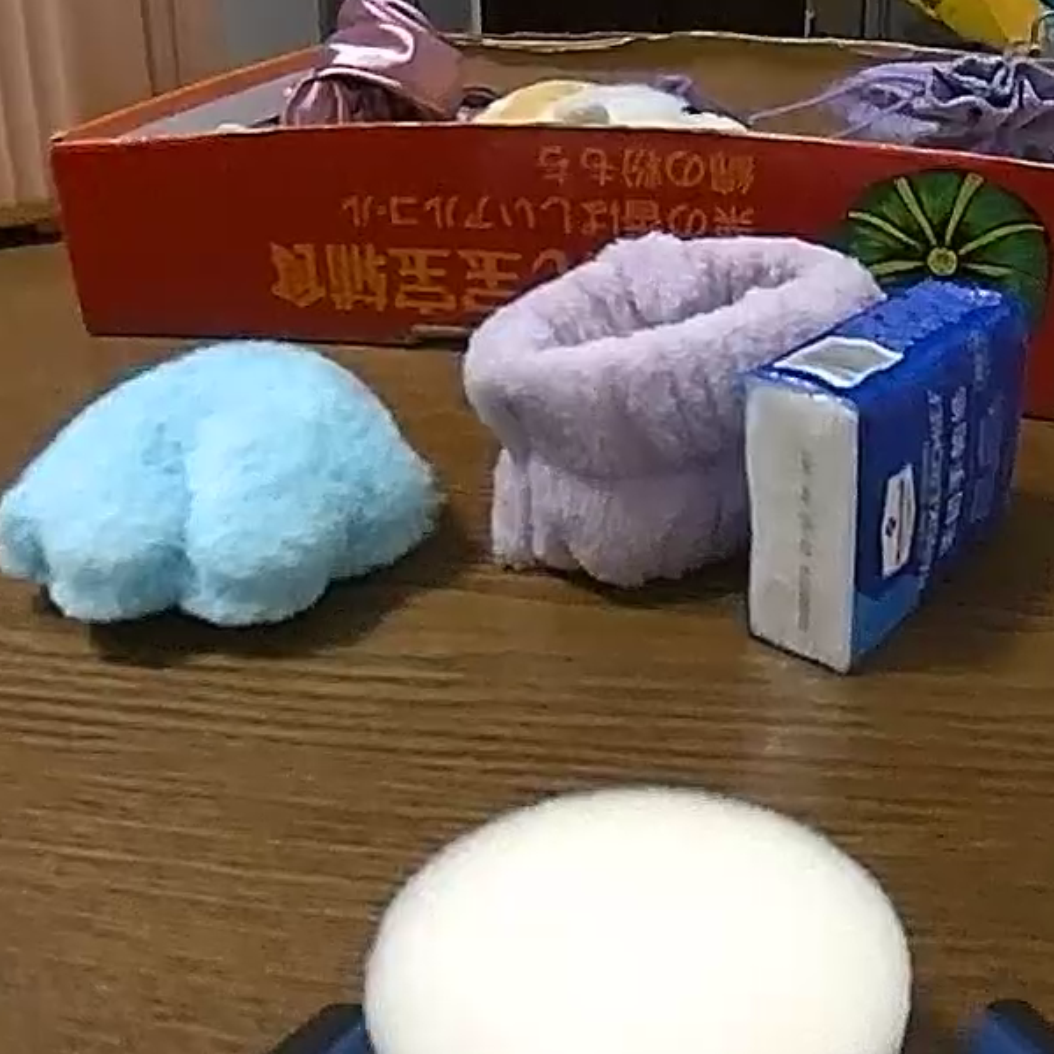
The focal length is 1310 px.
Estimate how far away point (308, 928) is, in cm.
18.7
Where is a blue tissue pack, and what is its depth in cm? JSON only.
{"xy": [875, 434], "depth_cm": 21.1}
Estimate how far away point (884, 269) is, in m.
0.32
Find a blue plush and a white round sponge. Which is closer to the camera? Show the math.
Blue plush: pixel (232, 482), depth ≈ 23.9 cm
White round sponge: pixel (633, 1005), depth ≈ 11.8 cm
Depths: 11.8 < 23.9
Closer: white round sponge
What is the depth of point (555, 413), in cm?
23.3
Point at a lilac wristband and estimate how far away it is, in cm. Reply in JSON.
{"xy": [603, 387], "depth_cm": 23.1}
